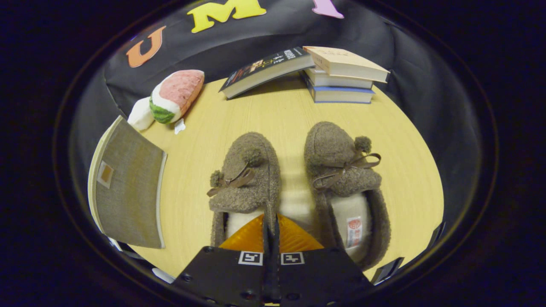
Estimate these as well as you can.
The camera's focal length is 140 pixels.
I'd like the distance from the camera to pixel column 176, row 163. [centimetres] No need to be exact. approximately 24 cm
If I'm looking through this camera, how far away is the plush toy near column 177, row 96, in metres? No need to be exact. approximately 0.28 m
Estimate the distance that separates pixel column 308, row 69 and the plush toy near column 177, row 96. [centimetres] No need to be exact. approximately 36 cm
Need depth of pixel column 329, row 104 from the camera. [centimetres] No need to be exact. approximately 29 cm
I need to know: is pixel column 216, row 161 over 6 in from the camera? yes
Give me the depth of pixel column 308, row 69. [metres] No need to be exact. approximately 0.26 m
